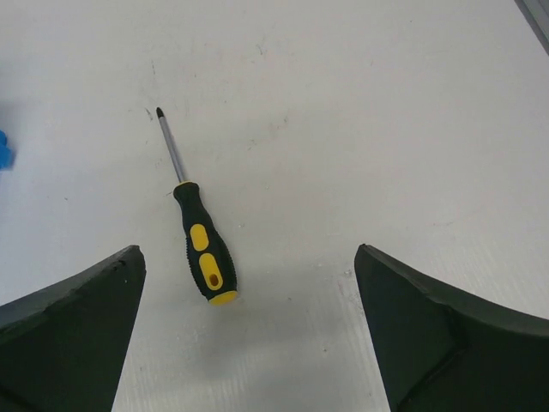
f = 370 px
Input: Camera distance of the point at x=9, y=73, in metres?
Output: About 0.308 metres from the camera.
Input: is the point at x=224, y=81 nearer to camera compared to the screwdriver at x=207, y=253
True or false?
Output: false
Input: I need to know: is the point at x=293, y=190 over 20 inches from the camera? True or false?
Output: false
